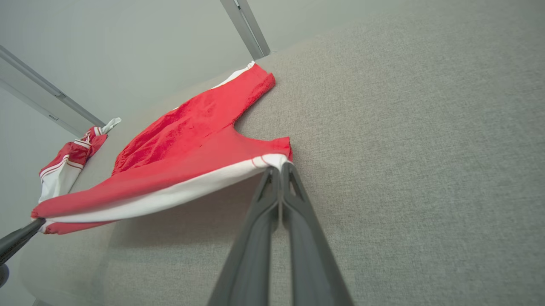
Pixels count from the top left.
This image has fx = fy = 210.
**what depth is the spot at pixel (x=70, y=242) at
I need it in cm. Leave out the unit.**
36.8

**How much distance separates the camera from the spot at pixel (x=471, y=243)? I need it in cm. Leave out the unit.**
13.8

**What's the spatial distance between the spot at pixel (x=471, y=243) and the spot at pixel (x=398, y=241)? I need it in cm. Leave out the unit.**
4.6

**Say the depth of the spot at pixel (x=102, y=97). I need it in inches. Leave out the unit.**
40.4

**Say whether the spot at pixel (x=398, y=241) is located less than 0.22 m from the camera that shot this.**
yes

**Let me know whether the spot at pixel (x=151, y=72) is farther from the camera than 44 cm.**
yes

